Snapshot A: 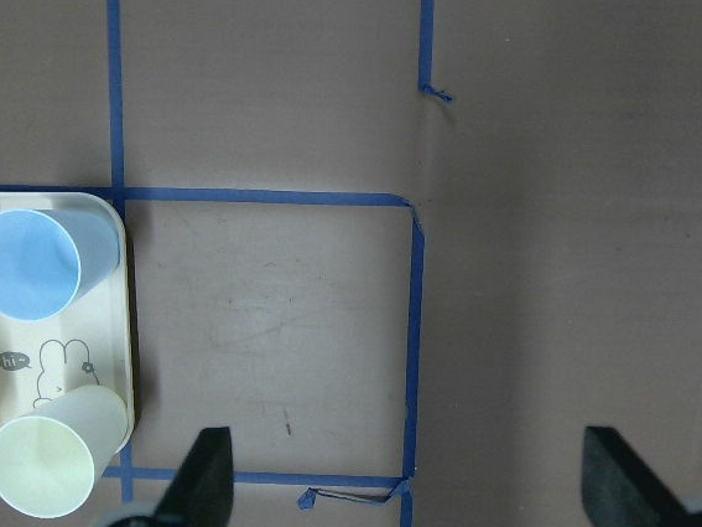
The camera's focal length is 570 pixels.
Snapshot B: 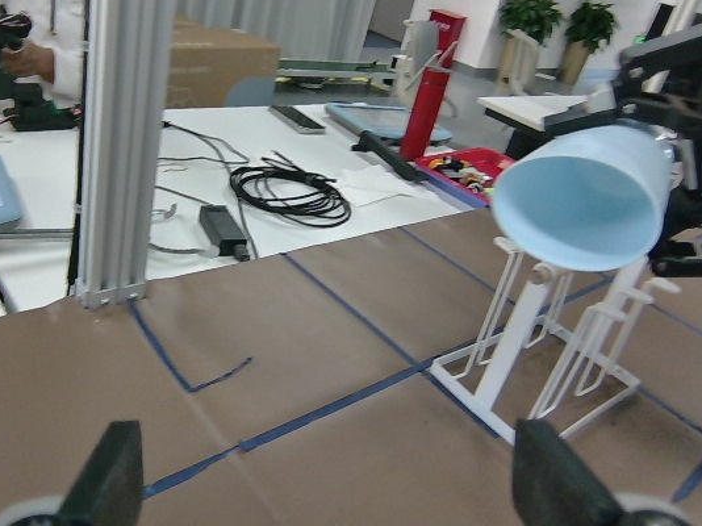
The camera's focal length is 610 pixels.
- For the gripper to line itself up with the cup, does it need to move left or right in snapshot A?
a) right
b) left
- b
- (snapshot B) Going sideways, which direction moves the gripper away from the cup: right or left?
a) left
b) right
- a
